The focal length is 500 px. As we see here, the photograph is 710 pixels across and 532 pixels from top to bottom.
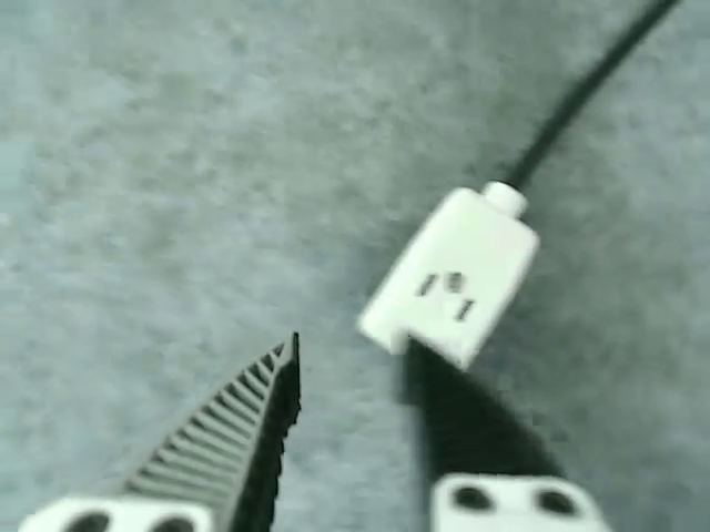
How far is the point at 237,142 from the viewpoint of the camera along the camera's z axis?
0.16 metres

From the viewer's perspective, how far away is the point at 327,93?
0.522ft

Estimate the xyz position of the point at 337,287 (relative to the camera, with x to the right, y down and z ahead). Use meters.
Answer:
(-0.005, 0.007, 0.156)

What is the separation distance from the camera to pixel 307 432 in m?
0.16

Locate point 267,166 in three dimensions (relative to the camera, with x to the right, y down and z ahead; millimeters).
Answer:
(-27, -32, 159)

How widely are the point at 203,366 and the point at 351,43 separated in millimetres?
112

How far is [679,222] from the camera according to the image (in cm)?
15.0

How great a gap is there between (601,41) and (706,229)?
6.5cm

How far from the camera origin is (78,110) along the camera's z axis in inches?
6.44

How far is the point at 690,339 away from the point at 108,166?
7.39 inches

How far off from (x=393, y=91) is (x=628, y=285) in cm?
9.3

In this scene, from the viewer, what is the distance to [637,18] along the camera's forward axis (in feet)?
0.50

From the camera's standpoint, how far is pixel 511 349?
15.2 cm

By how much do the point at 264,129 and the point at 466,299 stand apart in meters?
0.08

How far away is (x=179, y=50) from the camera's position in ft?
0.53

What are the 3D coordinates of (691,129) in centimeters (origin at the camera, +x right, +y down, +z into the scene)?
(10.2, -4.1, 15.1)

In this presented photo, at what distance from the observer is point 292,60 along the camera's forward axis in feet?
0.53

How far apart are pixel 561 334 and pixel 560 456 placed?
0.04 meters
